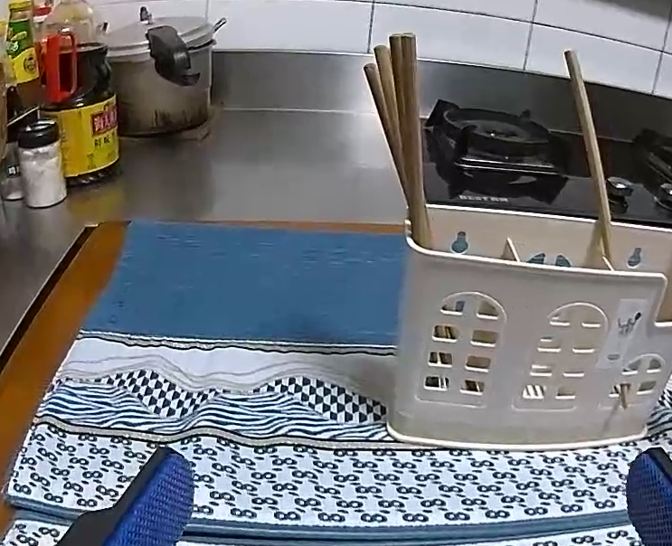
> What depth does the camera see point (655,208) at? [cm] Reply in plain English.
The camera is separated from point (655,208) by 77.8 cm.
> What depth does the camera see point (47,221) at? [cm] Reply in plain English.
The camera is separated from point (47,221) by 64.4 cm.
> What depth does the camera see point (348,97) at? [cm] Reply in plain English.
The camera is separated from point (348,97) by 107.2 cm.
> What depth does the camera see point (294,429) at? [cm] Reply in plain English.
The camera is separated from point (294,429) by 35.5 cm.
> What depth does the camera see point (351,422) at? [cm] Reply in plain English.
The camera is separated from point (351,422) by 36.6 cm.
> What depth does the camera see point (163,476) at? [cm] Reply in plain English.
The camera is separated from point (163,476) by 10.1 cm.
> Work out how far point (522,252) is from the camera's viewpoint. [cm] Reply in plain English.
In camera coordinates, point (522,252) has a depth of 33.7 cm.
